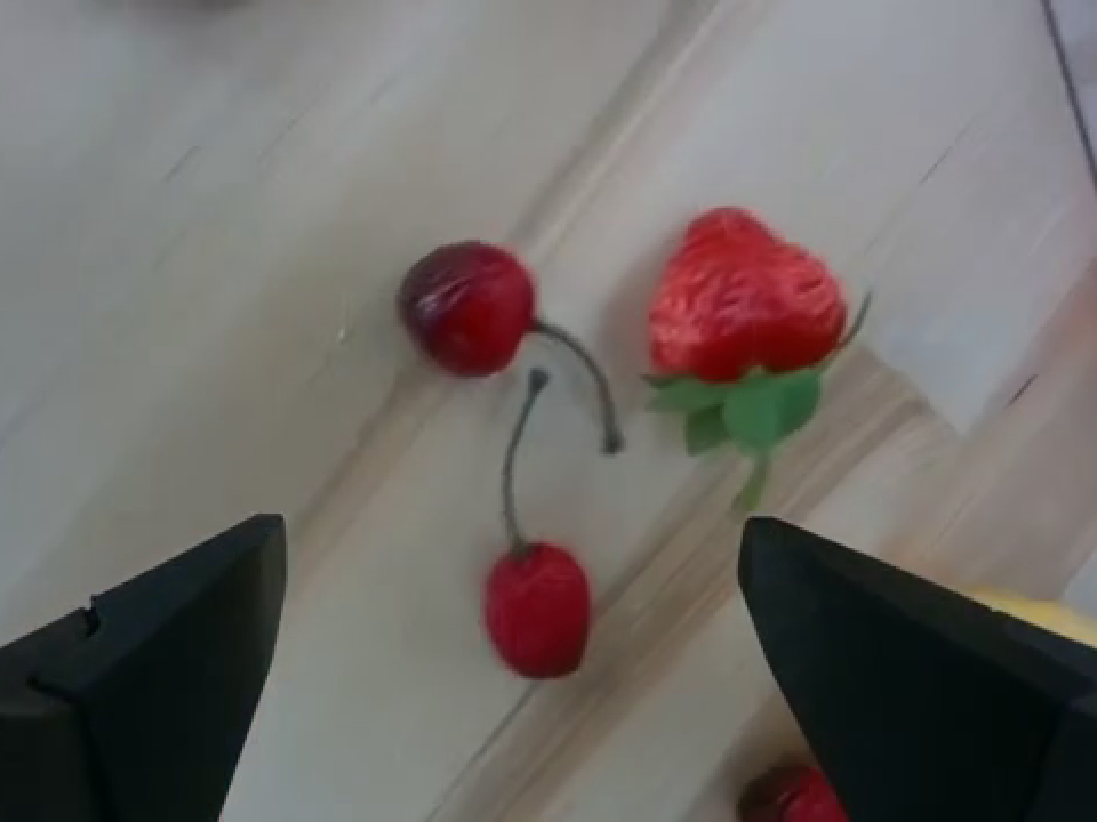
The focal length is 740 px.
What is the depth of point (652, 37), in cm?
13.6
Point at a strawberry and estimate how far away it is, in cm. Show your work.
Pixel: (746, 316)
Edges: (683, 427), (797, 247)
Apparent span = √((797 − 683)² + (427 − 247)²) = 213 px
Real span ≈ 3.6 cm
Distance from the camera = focal length × real span ÷ apparent span = 740 × 3.6 ÷ 213 = 12.5 cm
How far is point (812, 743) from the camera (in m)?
0.090
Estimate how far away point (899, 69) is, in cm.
14.3
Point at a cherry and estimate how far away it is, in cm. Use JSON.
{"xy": [467, 295], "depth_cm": 11.7}
